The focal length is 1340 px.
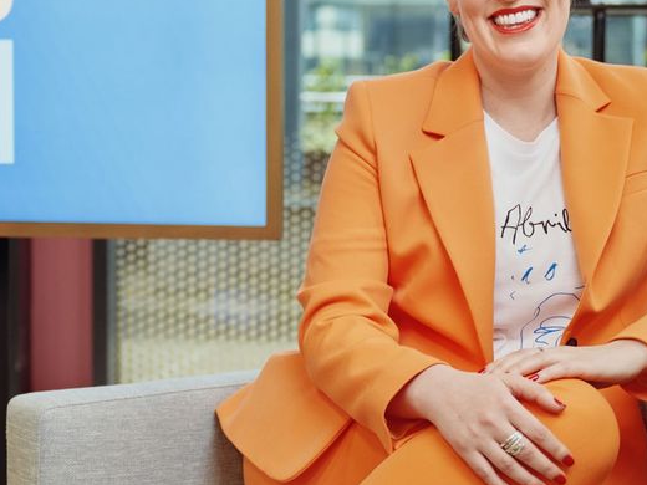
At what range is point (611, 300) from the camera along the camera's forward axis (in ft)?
5.14

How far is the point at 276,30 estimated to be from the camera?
214 centimetres

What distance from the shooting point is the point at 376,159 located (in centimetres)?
165

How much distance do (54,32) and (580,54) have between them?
1.56 metres

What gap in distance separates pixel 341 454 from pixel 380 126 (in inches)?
16.3

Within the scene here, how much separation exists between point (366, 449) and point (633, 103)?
1.80 feet

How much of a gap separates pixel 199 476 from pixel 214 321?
5.41 feet

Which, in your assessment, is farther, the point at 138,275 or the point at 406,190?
the point at 138,275

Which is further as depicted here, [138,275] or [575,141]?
[138,275]

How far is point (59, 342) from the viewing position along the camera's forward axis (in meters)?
3.14

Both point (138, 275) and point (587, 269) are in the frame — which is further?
point (138, 275)

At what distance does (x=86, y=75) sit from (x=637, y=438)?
3.62 ft

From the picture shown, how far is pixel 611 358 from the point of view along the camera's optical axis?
144 centimetres

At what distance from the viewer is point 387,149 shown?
1642mm

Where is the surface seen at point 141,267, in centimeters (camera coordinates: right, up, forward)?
(-45, -6, 326)

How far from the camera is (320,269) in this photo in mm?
1602

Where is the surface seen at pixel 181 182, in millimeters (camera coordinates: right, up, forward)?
(-235, 100, 2196)

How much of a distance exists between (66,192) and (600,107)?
95 centimetres

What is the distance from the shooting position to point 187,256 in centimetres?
328

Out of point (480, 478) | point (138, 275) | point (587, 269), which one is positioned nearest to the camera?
point (480, 478)

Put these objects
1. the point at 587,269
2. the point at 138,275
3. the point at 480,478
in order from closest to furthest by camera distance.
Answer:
the point at 480,478 < the point at 587,269 < the point at 138,275

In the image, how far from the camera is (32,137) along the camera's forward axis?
7.22 feet

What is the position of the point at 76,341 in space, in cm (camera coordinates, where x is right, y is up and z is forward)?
(-58, -23, 314)
